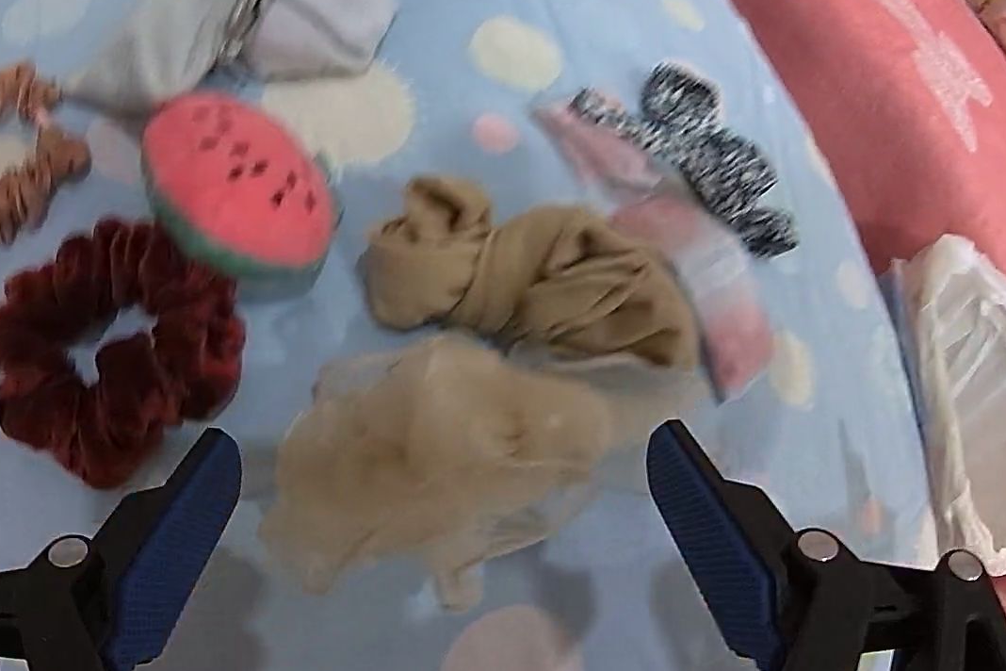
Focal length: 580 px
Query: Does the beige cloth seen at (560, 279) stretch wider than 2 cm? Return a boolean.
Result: true
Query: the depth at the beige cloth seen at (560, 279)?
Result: 16 cm
